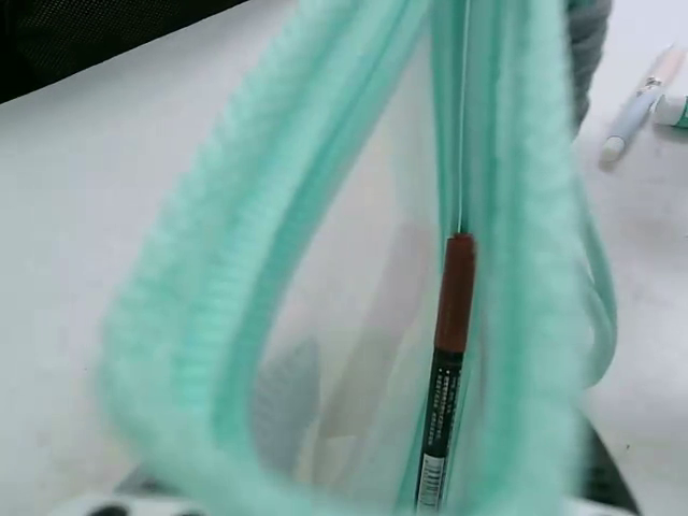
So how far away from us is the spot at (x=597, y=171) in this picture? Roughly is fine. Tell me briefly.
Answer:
Estimated at 297 millimetres.
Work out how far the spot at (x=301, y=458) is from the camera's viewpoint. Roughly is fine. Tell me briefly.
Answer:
About 192 millimetres from the camera.
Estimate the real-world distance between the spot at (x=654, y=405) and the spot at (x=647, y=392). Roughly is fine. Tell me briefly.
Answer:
~6 millimetres
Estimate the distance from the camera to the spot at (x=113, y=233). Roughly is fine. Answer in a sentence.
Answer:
It's roughly 336 millimetres from the lens.
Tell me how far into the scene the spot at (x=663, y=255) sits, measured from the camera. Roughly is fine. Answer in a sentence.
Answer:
It's about 262 millimetres away.
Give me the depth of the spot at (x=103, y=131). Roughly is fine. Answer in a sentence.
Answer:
The spot at (x=103, y=131) sits about 399 millimetres away.
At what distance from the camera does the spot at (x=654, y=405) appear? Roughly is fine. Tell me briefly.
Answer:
Approximately 217 millimetres.
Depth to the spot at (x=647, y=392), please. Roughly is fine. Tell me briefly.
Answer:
About 220 millimetres from the camera.
